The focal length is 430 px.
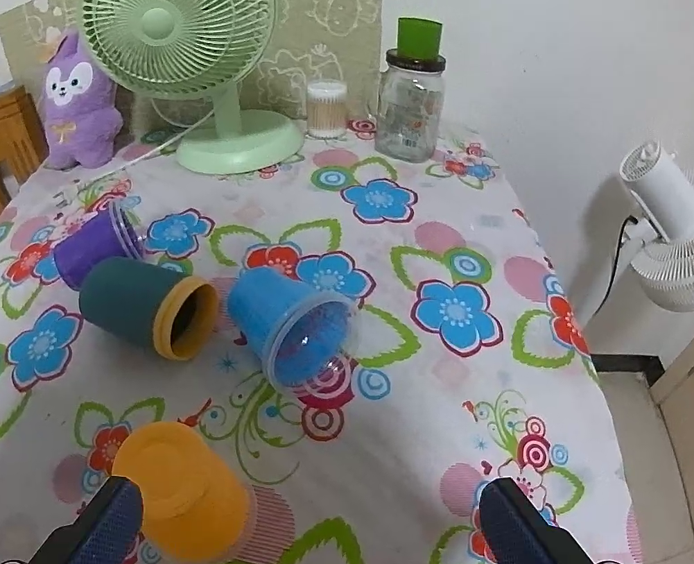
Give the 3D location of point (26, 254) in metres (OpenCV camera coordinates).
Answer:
(-0.378, -0.052, 0.408)

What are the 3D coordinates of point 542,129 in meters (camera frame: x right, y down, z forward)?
(0.339, -0.277, 0.658)

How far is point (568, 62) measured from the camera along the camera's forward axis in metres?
0.566

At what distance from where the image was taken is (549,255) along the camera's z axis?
2.803ft

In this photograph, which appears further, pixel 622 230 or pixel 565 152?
pixel 565 152

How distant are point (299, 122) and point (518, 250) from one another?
1.236 feet

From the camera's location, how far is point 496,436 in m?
0.279

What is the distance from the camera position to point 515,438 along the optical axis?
27.8 cm

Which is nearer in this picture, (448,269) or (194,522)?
(194,522)

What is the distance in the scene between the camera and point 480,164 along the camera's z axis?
0.561 meters

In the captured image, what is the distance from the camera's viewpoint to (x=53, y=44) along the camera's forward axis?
1.522ft

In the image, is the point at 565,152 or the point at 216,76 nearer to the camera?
the point at 216,76

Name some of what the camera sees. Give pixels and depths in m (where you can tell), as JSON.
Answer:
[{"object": "blue cup", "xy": [290, 329]}, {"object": "purple cup", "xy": [96, 245], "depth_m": 0.331}]

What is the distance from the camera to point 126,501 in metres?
0.086

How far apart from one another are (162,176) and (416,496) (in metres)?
0.480

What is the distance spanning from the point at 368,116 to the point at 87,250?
0.472 metres

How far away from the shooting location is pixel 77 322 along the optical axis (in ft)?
1.100

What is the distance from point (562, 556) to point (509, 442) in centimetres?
22.8
